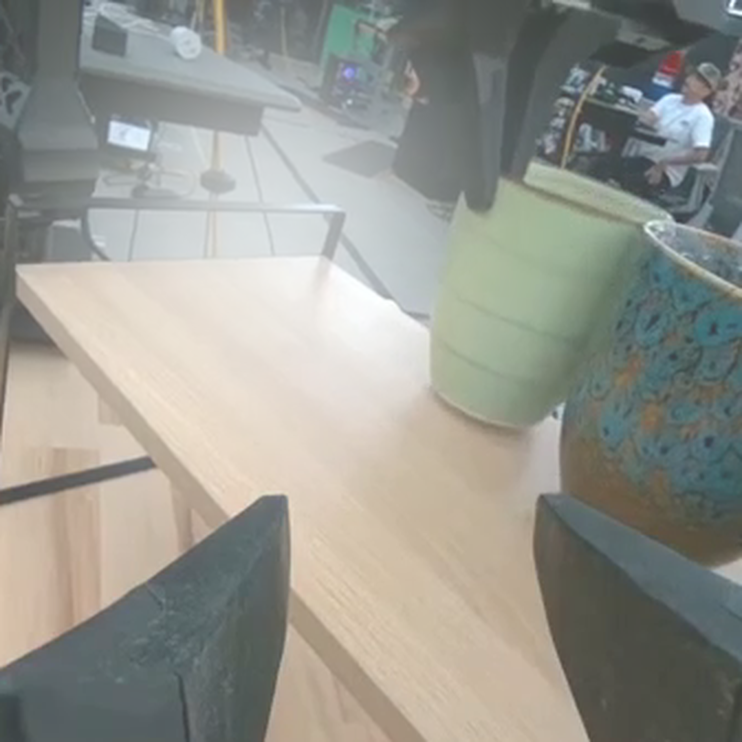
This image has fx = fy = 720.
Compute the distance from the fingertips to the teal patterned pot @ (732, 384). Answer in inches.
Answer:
Around 6 inches
